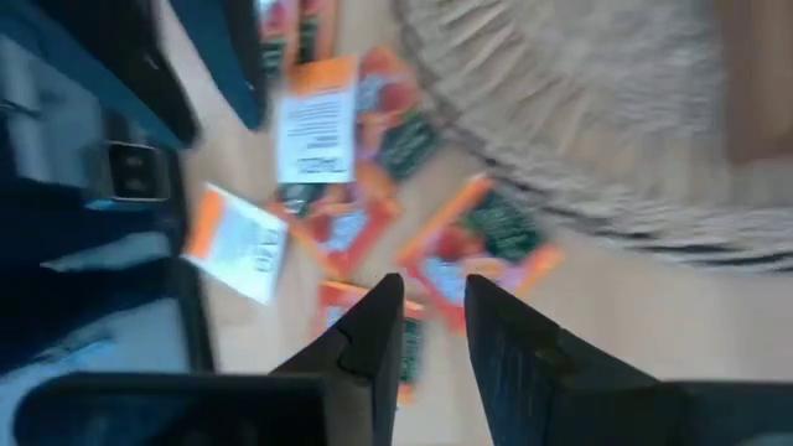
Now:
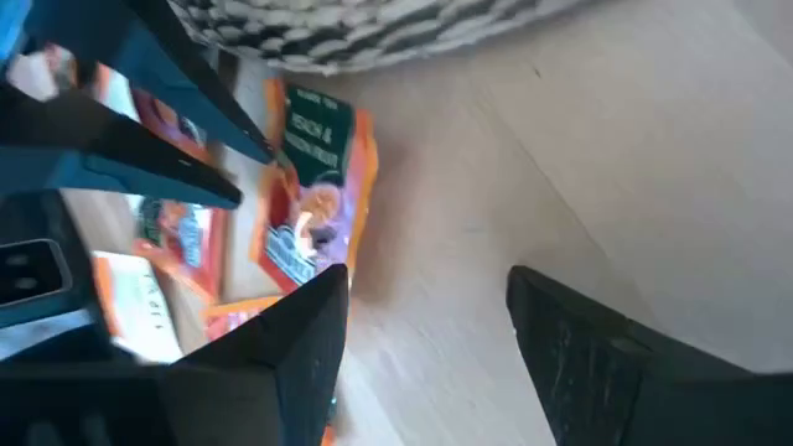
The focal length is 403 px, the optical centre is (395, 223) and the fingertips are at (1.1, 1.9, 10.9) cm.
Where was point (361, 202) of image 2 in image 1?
[526, 281]
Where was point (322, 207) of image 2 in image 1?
[491, 271]
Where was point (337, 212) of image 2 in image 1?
[503, 278]
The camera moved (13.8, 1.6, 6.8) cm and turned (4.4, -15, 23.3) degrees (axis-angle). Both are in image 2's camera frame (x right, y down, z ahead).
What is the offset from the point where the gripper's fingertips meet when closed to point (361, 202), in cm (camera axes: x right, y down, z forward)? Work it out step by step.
Same point in image 1: (526, 281)
Lens distortion: small
With the camera's turn undone = (526, 281) rotated by (-4.4, 15, -23.3) degrees = (678, 234)
Shift in x = 678 − 361 = 317 px
Pixels from centre = 678 − 395 = 283 px
Depth = (focal length × move right − pixels from centre × move ahead) ÷ shift = (403 × 13.8 − 283 × 6.8) ÷ 317 = (5561.4 − 1924.4) ÷ 317 = 3637 ÷ 317 = 11.5 cm
Right of the camera = (x − centre x) × depth ÷ focal length = (361 − 395) × 11.5 ÷ 403 = -1.0 cm
Down from the camera = (y − centre y) × depth ÷ focal length = (202 − 223) × 11.5 ÷ 403 = -0.6 cm
Offset = (right, down, depth) − fingertips = (-1.0, -0.6, 11.5) − (1.1, 1.9, 10.9) = (-2.1, -2.5, 0.6) cm
If I closed now, would that point be between the fingertips? no
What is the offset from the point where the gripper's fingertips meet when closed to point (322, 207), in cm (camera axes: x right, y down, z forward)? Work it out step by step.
Same point in image 1: (491, 271)
Lens distortion: small
With the camera's turn undone = (491, 271) rotated by (-4.4, 15, -23.3) degrees = (631, 239)
Shift in x = 631 − 322 = 309 px
Pixels from centre = 631 − 395 = 236 px
Depth = (focal length × move right − pixels from centre × move ahead) ÷ shift = (403 × 13.8 − 236 × 6.8) ÷ 309 = (5561.4 − 1604.8) ÷ 309 = 3956.6 ÷ 309 = 12.8 cm
Right of the camera = (x − centre x) × depth ÷ focal length = (322 − 395) × 12.8 ÷ 403 = -2.3 cm
Down from the camera = (y − centre y) × depth ÷ focal length = (207 − 223) × 12.8 ÷ 403 = -0.5 cm
Offset = (right, down, depth) − fingertips = (-2.3, -0.5, 12.8) − (1.1, 1.9, 10.9) = (-3.4, -2.4, 1.9) cm
If I closed now, would that point be between the fingertips? no
